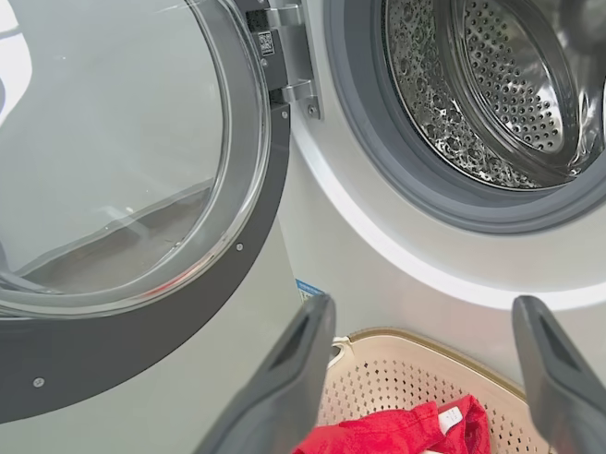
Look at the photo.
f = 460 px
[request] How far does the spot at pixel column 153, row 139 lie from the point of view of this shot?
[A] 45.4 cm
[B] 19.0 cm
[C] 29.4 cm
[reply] [A]
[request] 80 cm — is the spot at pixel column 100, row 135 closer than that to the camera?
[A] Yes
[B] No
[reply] [A]
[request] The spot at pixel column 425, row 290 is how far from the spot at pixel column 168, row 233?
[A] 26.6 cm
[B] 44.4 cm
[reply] [A]
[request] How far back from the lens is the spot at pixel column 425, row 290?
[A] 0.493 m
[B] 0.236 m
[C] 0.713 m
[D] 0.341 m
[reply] [A]
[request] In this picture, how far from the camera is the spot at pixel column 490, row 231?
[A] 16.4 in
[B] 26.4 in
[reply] [A]
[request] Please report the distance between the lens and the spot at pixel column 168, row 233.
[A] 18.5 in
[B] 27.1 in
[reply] [A]
